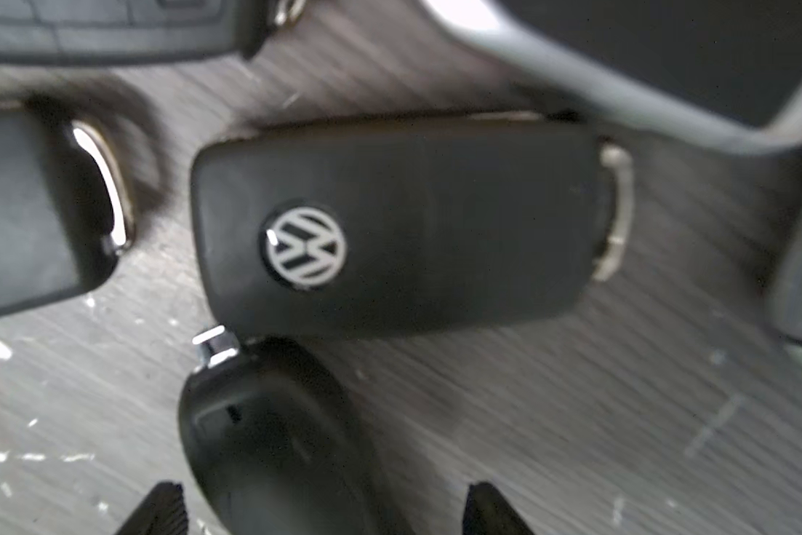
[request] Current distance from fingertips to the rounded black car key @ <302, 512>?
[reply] 0.011 meters
